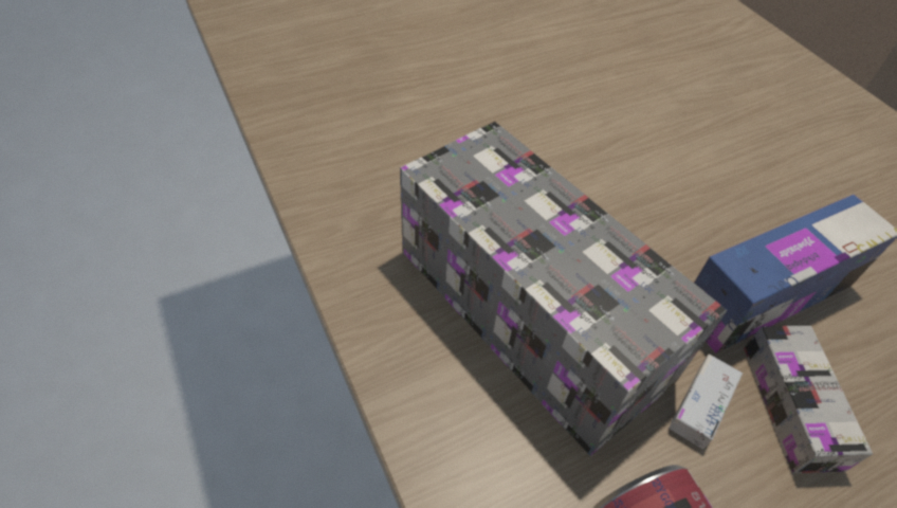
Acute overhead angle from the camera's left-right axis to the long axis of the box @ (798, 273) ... 27°
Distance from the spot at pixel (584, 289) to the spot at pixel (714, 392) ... 15.0 centimeters
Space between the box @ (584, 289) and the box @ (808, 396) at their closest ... 6.8 centimeters
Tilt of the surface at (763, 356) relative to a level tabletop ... 90°
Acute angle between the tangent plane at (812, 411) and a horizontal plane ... 0°
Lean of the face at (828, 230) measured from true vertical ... 90°
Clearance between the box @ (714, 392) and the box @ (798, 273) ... 1.9 centimeters
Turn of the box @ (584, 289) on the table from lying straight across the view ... 52°
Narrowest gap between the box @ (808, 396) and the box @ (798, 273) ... 0.7 centimeters
